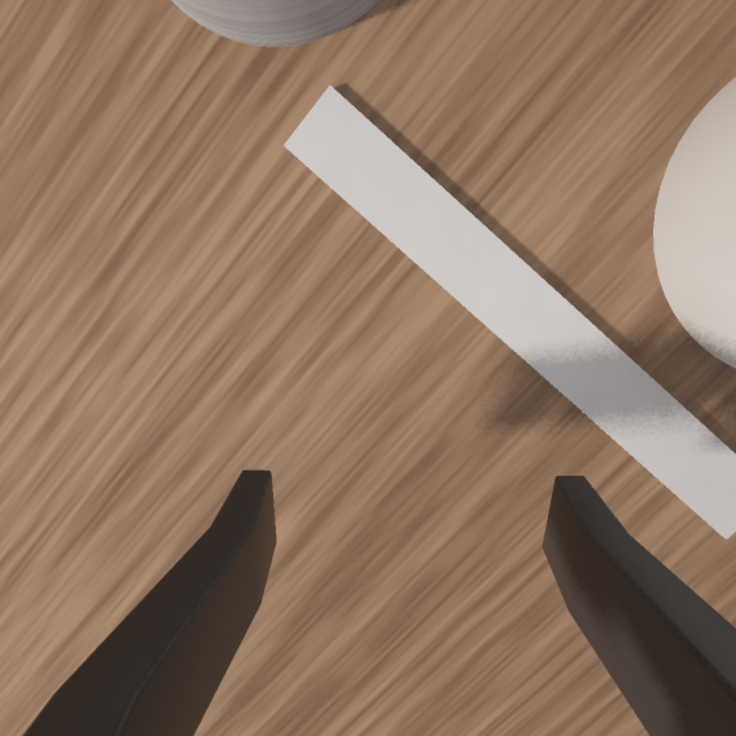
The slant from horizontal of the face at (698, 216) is 86°.
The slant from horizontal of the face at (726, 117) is 85°.
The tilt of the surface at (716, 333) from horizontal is 85°.
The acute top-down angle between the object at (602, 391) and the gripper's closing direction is 40°.
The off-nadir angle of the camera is 11°.
